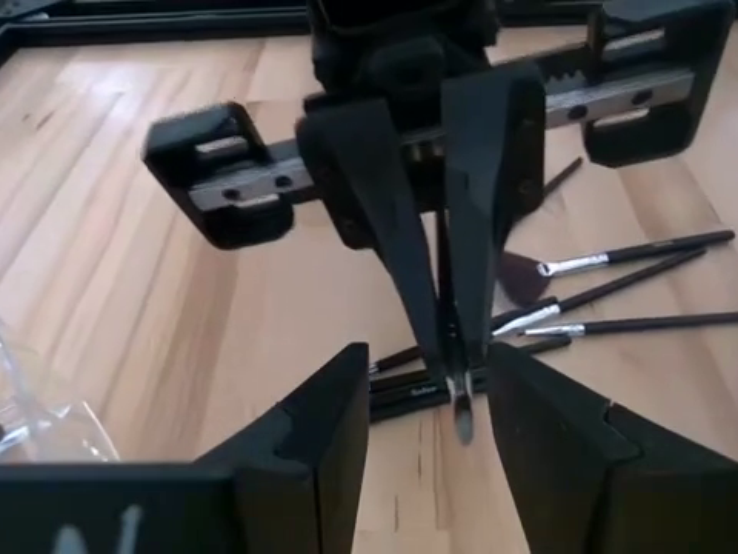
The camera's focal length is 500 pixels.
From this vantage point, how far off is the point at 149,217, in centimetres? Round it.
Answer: Measured from the camera, the point at 149,217 is 33 cm away.
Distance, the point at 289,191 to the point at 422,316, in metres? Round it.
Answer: Measured in 3D, the distance from the point at 289,191 to the point at 422,316 is 0.09 m.
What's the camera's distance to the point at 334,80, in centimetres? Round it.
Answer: The point at 334,80 is at a depth of 16 cm.
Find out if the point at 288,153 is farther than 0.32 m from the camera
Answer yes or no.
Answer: No.
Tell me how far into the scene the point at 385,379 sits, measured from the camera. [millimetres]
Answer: From the viewpoint of this photo, the point at 385,379 is 243 mm away.
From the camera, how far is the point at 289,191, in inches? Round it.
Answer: The distance from the camera to the point at 289,191 is 7 in.
